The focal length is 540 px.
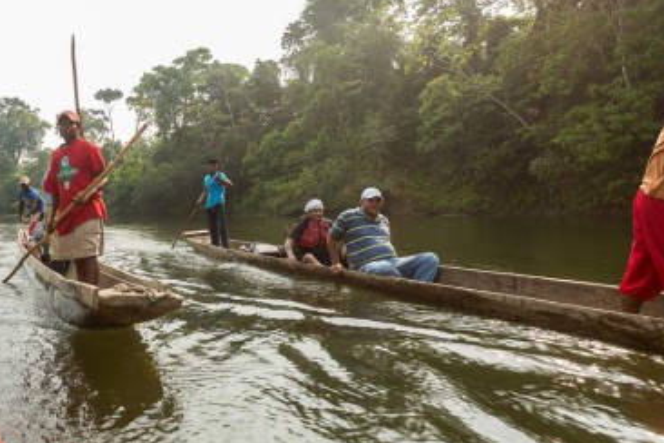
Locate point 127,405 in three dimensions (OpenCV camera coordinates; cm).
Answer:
(-131, 118, 340)

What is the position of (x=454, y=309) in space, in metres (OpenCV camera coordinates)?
(1.16, 0.84, 5.61)

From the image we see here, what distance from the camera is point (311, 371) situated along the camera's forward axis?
13.4 ft

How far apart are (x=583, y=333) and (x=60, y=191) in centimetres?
491

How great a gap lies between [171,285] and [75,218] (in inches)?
116

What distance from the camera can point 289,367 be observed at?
4.16 metres

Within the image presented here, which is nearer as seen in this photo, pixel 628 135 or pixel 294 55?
pixel 628 135

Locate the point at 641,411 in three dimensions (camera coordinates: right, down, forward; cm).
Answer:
(170, 105, 342)

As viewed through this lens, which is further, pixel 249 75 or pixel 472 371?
pixel 249 75

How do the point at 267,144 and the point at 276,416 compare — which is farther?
the point at 267,144

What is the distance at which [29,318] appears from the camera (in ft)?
18.8

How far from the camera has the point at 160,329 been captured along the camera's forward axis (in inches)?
211

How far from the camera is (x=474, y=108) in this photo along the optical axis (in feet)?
78.5

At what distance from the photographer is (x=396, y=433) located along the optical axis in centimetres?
311

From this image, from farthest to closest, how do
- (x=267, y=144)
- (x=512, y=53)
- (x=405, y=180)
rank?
(x=267, y=144) → (x=405, y=180) → (x=512, y=53)

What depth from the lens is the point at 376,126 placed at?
1108 inches

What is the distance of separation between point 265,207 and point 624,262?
25894 millimetres

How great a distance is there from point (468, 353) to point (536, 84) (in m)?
20.0

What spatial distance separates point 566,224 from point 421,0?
1496cm

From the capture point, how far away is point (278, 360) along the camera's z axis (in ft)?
14.2

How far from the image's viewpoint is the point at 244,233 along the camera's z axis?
1953 centimetres

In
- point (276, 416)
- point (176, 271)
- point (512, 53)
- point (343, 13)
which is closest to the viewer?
point (276, 416)

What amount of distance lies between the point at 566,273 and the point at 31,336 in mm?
6968
